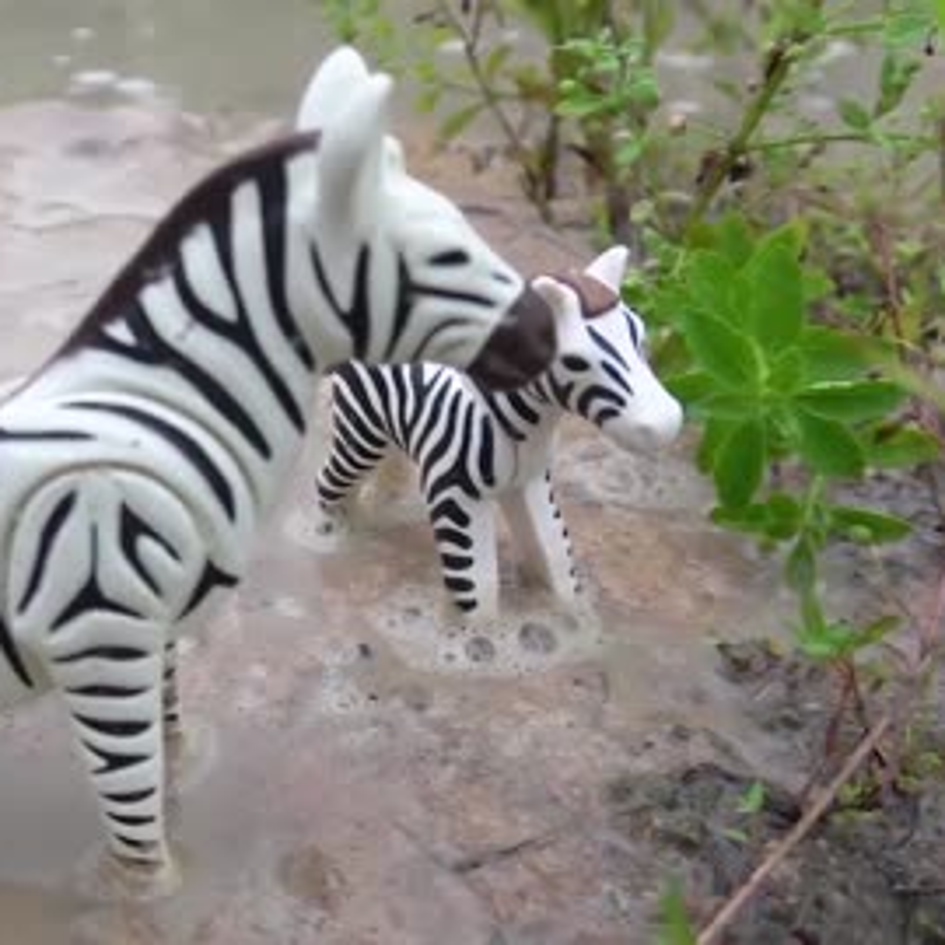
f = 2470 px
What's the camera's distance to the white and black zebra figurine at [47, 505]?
Approximately 312 millimetres
